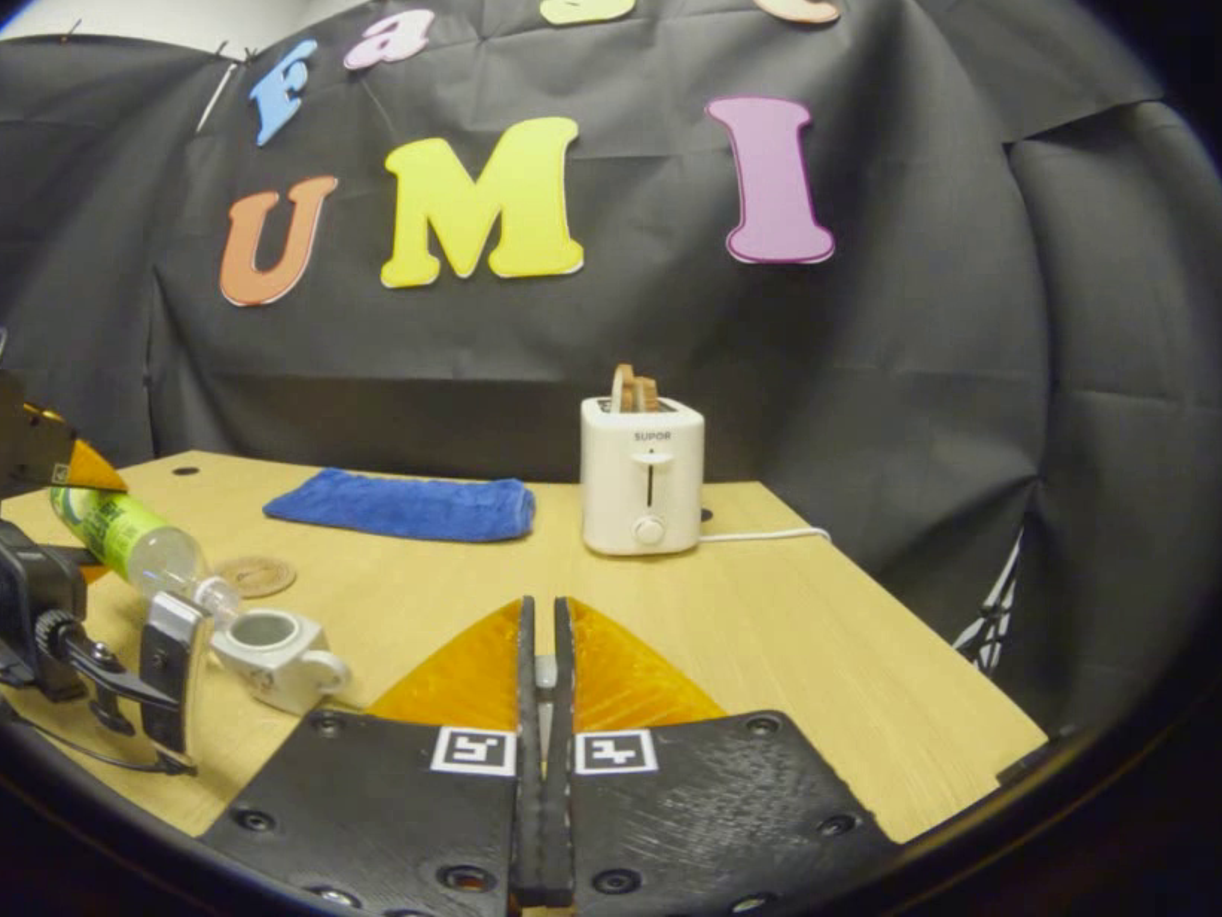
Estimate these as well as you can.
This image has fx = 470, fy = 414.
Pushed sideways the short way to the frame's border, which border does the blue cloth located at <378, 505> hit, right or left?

left

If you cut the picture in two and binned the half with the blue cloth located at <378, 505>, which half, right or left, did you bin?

left

